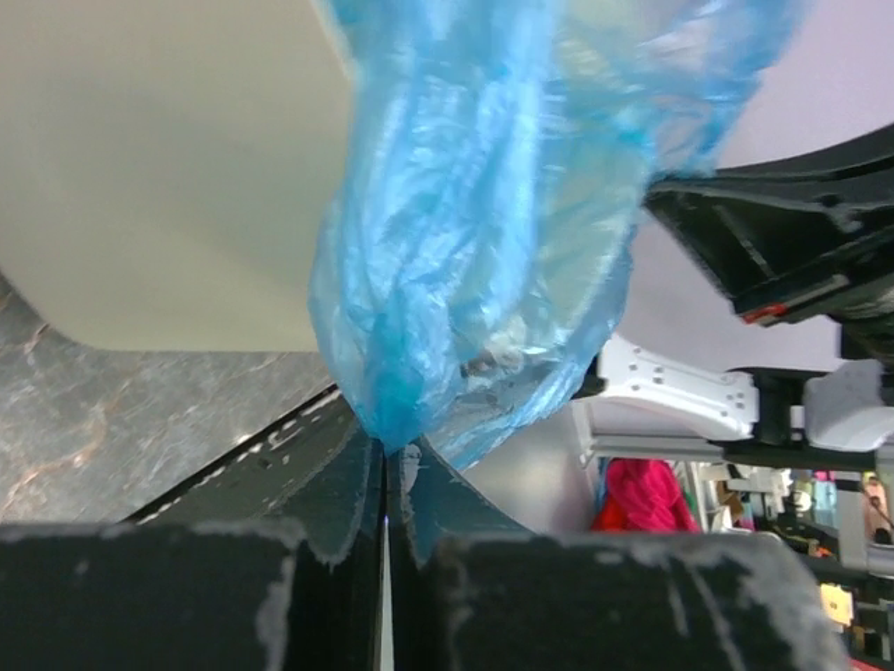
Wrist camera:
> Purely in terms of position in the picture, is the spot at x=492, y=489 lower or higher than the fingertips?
lower
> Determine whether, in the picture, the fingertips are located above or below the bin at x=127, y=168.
below
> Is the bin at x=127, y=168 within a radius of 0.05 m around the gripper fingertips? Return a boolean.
false
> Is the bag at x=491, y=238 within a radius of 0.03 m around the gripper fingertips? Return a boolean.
false
